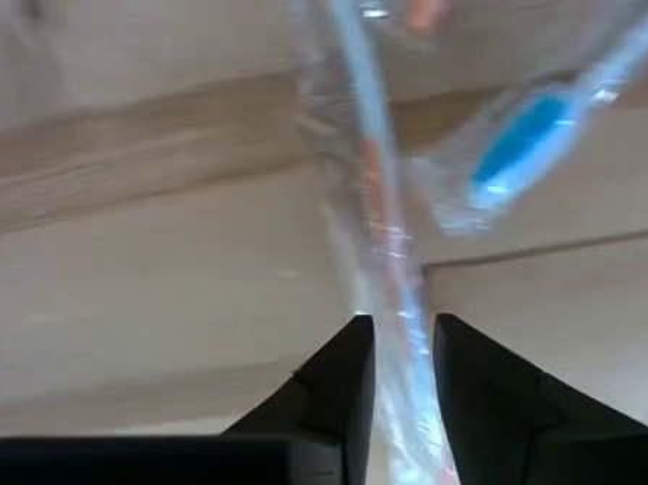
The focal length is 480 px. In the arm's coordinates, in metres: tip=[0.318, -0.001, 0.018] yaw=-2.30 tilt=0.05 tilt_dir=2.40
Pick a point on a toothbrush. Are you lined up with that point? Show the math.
Toothbrush: pixel (379, 219)
Where the gripper would land: (407, 290)
Error right in the picture ≈ -0.008 m
Error up in the picture ≈ 0.020 m
Picture right, in the arm's axes = (cos(yaw), sin(yaw)) = (cos(-2.30), sin(-2.30)) = (-0.666, -0.746)
Picture up, in the arm's axes = (-sin(yaw), cos(yaw)) = (0.746, -0.666)
Move = error right × picture right + error up × picture up = -0.008 × (-0.666, -0.746) + 0.020 × (0.746, -0.666) = (0.020, -0.007) m
Goal = tip + move = (0.318, -0.001) + (0.020, -0.007) = (0.338, -0.008) m
Distance to move = √(0.020² + (-0.007)²) = 0.021 m
Lined up (within 0.02 m)? 0.021 ≥ 0.02, so no
